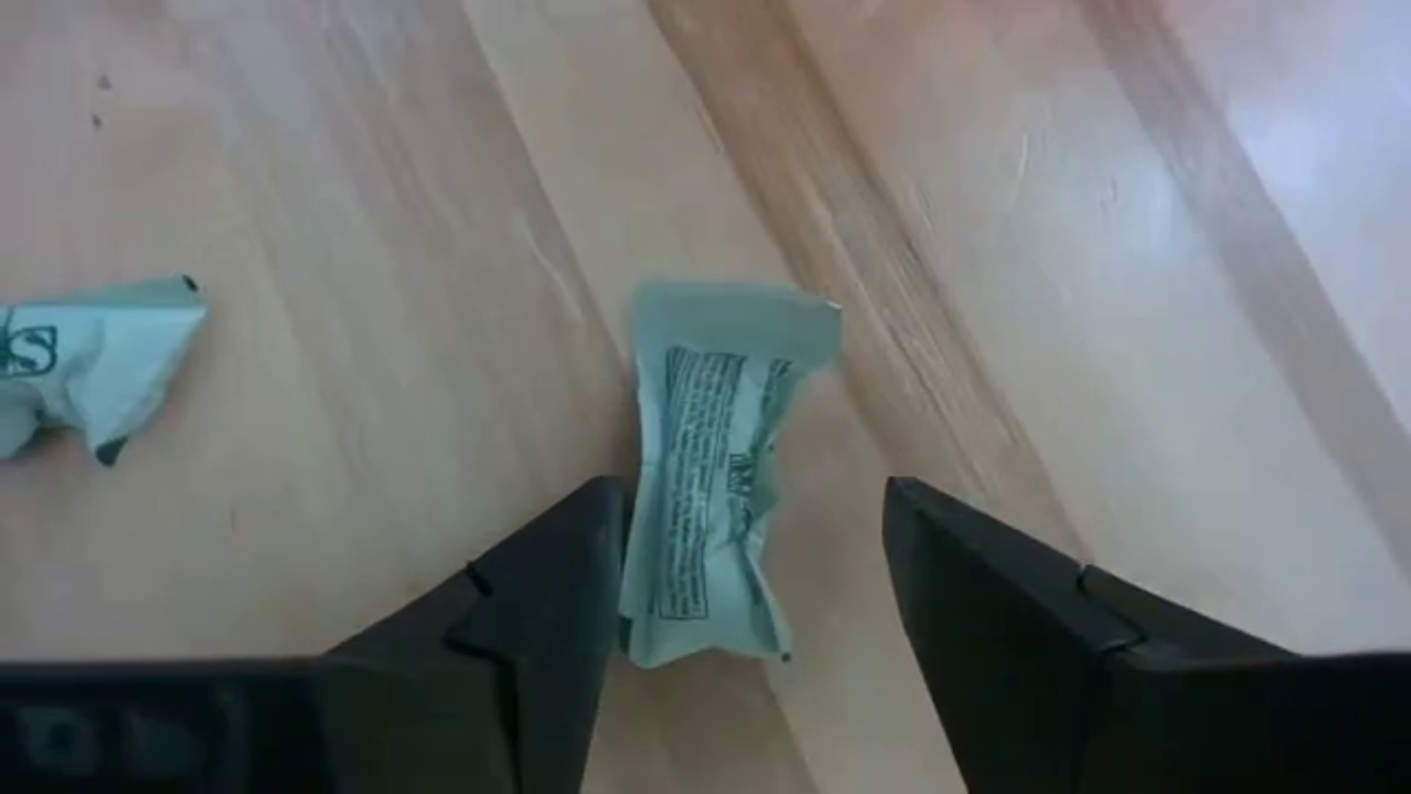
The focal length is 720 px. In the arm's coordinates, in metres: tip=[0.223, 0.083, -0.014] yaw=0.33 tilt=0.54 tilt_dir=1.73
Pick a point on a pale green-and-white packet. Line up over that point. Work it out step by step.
Pale green-and-white packet: pixel (733, 340)
Going straight down, the gripper lands at: (772, 516)
Offset right in the picture ≈ -0.006 m
Offset up in the picture ≈ 0.026 m
Picture right, in the arm's axes = (cos(yaw), sin(yaw)) = (cos(0.33), sin(0.33)) = (0.946, 0.324)
Picture up, in the arm's axes = (-sin(yaw), cos(yaw)) = (-0.324, 0.946)
Move = offset right × picture right + offset up × picture up = -0.006 × (0.946, 0.324) + 0.026 × (-0.324, 0.946) = (-0.014, 0.023) m
New position = tip + move = (0.223, 0.083) + (-0.014, 0.023) = (0.209, 0.106) m
Length of the move = √((-0.014)² + 0.023²) = 0.027 m
Already lined up (within 0.02 m)? 0.027 ≥ 0.02, so no
